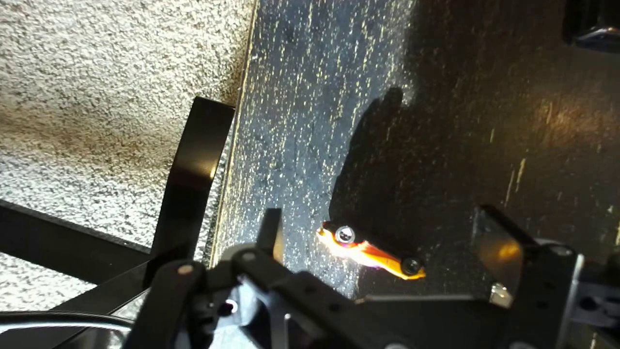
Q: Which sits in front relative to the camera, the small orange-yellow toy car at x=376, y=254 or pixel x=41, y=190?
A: small orange-yellow toy car at x=376, y=254
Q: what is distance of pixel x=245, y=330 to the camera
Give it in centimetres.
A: 11.4
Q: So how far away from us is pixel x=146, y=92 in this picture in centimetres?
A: 68.6
